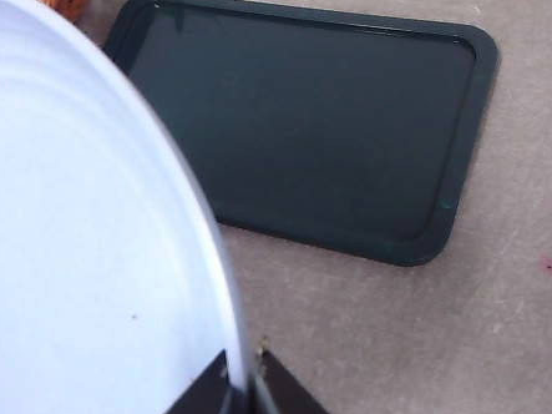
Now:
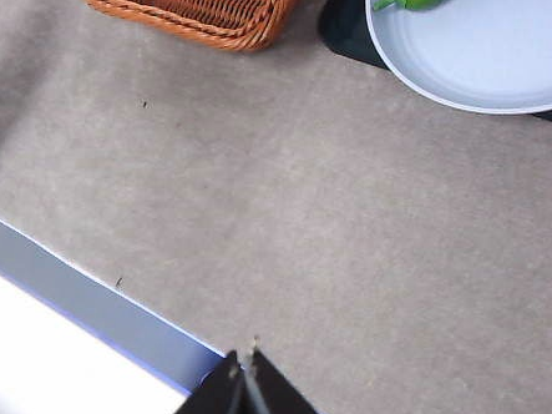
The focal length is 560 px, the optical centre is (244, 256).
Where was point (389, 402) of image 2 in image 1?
out of view
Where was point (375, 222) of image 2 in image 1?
hidden
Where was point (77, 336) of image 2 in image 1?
out of view
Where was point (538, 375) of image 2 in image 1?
out of view
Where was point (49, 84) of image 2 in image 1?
out of view
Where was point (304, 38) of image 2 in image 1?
hidden
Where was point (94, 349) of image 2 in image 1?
out of view
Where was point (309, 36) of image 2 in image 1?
hidden
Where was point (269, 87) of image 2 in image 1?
hidden
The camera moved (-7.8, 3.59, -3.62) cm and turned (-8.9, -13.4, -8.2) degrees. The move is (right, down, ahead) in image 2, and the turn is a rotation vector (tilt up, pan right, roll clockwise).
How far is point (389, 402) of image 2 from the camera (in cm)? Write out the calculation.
Match in image 1: out of view, so can't triangulate
Estimated depth ≈ 35.6 cm
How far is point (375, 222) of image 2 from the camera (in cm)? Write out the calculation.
Match in image 1: hidden, so can't triangulate
Estimated depth ≈ 38.8 cm
